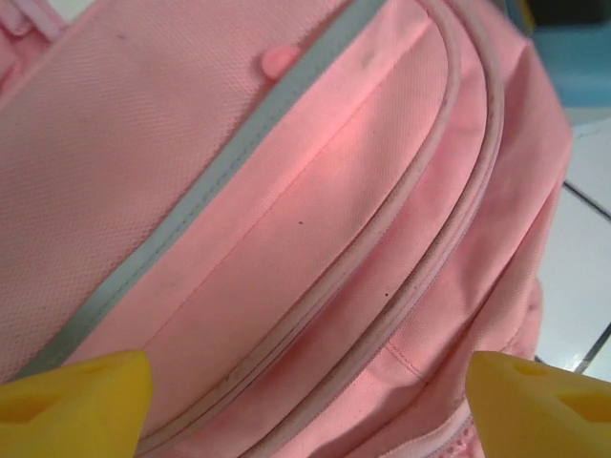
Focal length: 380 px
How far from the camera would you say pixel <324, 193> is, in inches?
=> about 5.4in
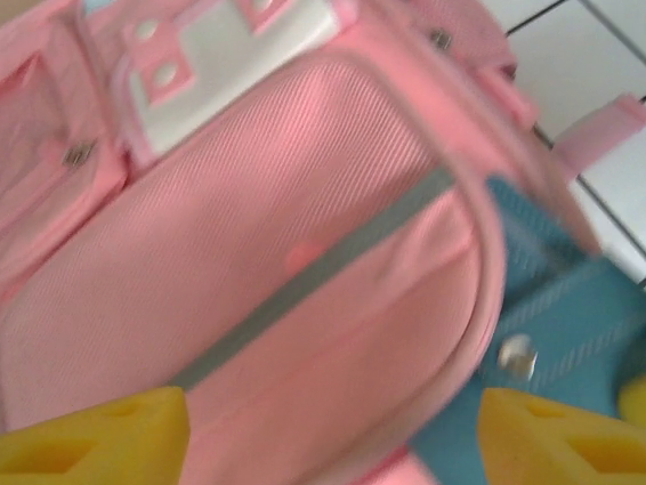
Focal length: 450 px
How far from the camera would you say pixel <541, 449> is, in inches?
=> about 2.7in
